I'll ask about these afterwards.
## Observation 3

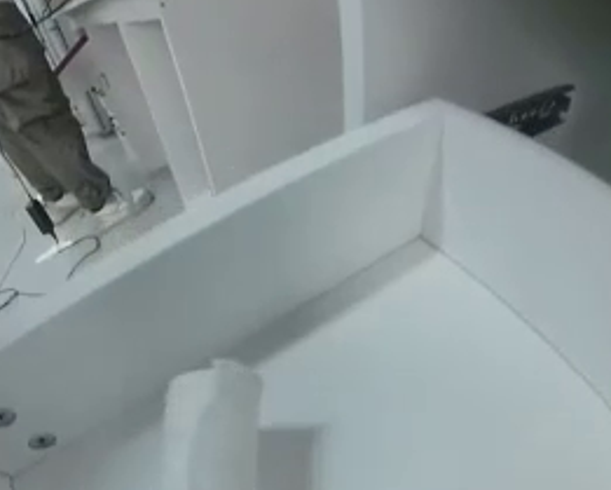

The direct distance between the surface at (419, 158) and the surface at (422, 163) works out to 0.4 centimetres.
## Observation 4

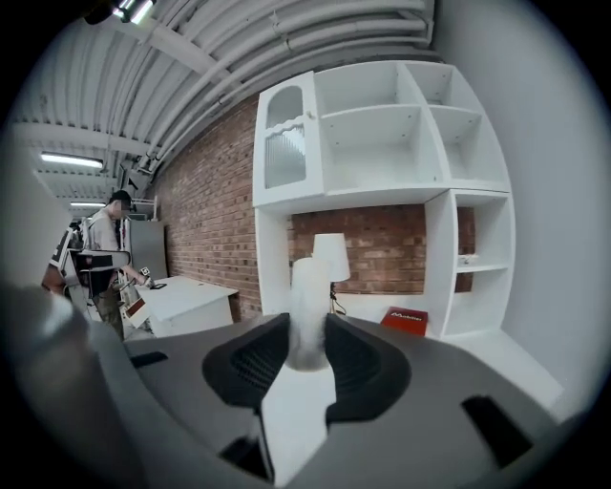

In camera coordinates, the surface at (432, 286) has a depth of 47.5 centimetres.
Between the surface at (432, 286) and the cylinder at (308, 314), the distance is 64.9 centimetres.
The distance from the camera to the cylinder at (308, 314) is 10.0 centimetres.
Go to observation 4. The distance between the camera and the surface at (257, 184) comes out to 55.1 centimetres.
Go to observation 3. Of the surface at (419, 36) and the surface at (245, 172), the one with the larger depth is the surface at (245, 172).
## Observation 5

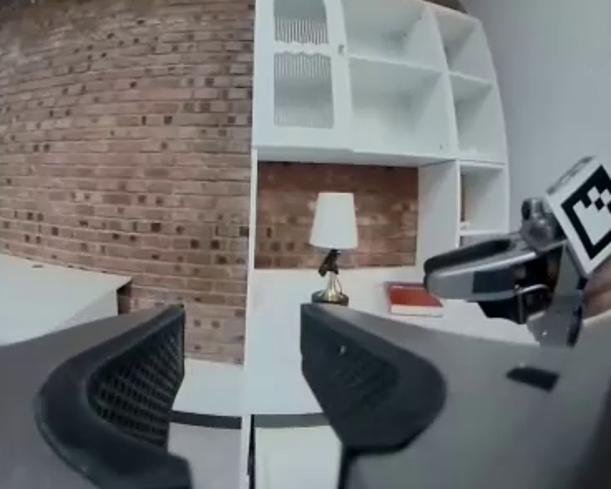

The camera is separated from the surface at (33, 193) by 77.3 centimetres.
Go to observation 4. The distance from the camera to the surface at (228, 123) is 108.9 centimetres.
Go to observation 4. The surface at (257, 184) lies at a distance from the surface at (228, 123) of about 124.7 centimetres.
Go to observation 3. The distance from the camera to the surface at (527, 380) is 16.1 centimetres.
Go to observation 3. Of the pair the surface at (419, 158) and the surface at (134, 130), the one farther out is the surface at (134, 130).
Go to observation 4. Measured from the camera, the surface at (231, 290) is 109.4 centimetres away.
